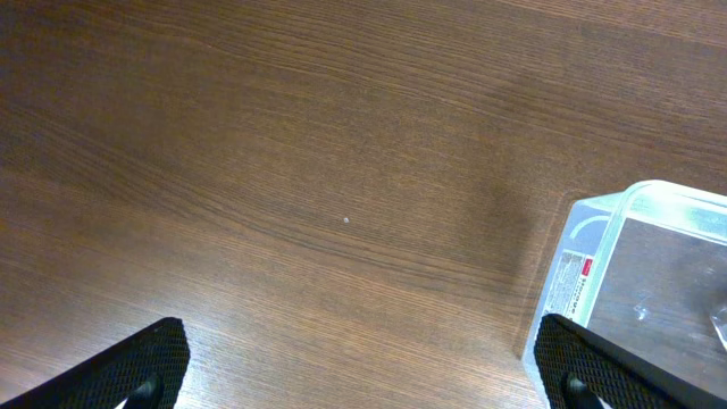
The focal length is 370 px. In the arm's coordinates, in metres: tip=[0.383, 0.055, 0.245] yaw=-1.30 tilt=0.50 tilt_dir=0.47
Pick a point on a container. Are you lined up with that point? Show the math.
Container: pixel (637, 278)
Going straight down, the gripper lands at: (393, 249)
Error right in the image ≈ 0.218 m
Error up in the image ≈ -0.023 m
Image right, in the arm's axes = (cos(yaw), sin(yaw)) = (cos(-1.30), sin(-1.30)) = (0.267, -0.964)
Image up, in the arm's axes = (-sin(yaw), cos(yaw)) = (0.964, 0.267)
Move = error right × image right + error up × image up = 0.218 × (0.267, -0.964) + (-0.023) × (0.964, 0.267) = (0.036, -0.216) m
Goal = tip + move = (0.383, 0.055) + (0.036, -0.216) = (0.419, -0.161) m
Length of the move = √(0.036² + (-0.216)²) = 0.219 m
Lined up (within 0.02 m)? 0.219 ≥ 0.02, so no
